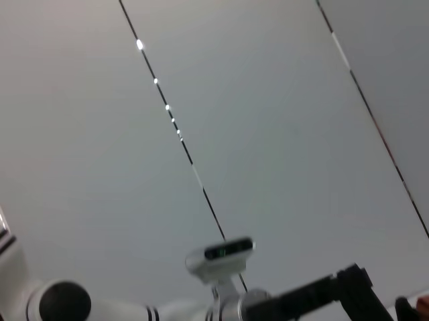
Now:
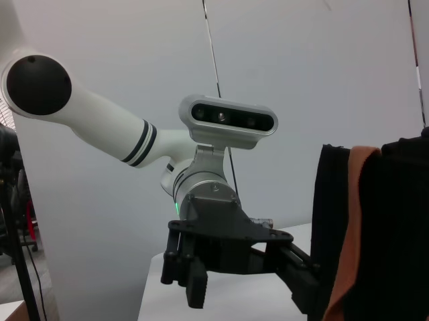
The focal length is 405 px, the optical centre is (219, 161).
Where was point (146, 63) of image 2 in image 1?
[145, 215]
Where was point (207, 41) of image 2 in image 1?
[196, 181]
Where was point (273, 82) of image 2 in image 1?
[264, 203]
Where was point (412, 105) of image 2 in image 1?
[398, 194]
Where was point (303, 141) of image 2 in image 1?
[306, 250]
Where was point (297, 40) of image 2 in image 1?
[276, 161]
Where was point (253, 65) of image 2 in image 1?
[242, 192]
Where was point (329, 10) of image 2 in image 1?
[297, 129]
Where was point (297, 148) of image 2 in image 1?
[303, 259]
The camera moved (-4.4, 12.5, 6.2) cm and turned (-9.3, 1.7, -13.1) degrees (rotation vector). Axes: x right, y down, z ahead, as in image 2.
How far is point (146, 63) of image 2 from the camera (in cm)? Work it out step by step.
Match in image 1: (145, 215)
Lens distortion: small
With the camera's turn undone = (145, 215) rotated by (9.3, -1.7, 13.1) degrees = (130, 130)
Shift in y = 130 − 63 = 67 px
Pixels from centre = 130 − 161 = -31 px
Depth = (focal length × move down − pixels from centre × move ahead) / shift = (405 × 12.5 − (-31) × 6.2) / 67 = (5062.5 − (-192.2)) / 67 = 5254.7 / 67 = 78.4 cm
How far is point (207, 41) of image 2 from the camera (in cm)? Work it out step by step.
Match in image 1: (196, 181)
Lens distortion: small
With the camera's turn undone = (196, 181) rotated by (9.3, -1.7, 13.1) degrees = (187, 108)
Shift in y = 108 − 41 = 67 px
Pixels from centre = 108 − 161 = -53 px
Depth = (focal length × move down − pixels from centre × move ahead) / shift = (405 × 12.5 − (-53) × 6.2) / 67 = (5062.5 − (-328.6)) / 67 = 5391.1 / 67 = 80.5 cm
